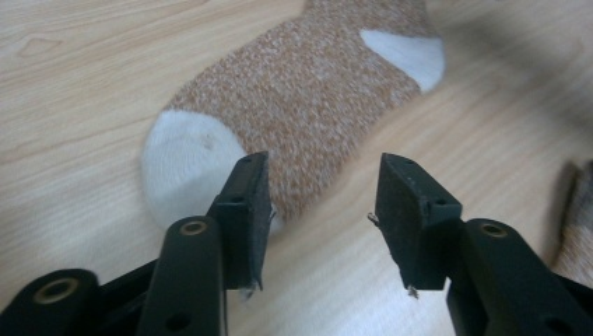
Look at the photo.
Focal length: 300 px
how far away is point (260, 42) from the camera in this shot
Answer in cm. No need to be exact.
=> 18
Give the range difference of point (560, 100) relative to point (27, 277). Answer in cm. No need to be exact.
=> 12
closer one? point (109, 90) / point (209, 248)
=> point (209, 248)
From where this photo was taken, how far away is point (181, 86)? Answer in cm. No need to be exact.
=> 18
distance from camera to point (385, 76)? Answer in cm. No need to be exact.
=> 19
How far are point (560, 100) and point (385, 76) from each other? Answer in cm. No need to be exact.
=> 16
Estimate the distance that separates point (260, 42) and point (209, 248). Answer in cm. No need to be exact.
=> 15
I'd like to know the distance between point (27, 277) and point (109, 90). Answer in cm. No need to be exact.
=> 10
